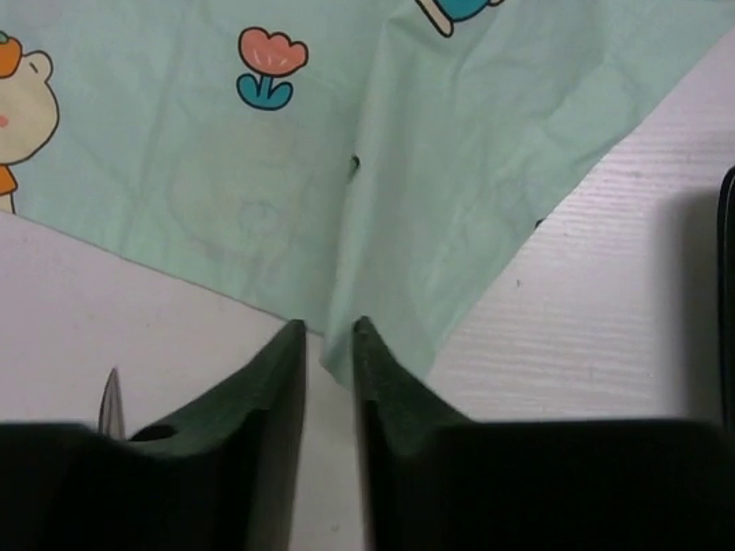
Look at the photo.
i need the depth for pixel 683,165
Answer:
Its depth is about 22.3 centimeters.
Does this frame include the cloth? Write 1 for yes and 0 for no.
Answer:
1
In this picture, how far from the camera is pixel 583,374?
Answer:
It's about 22.2 centimeters away.
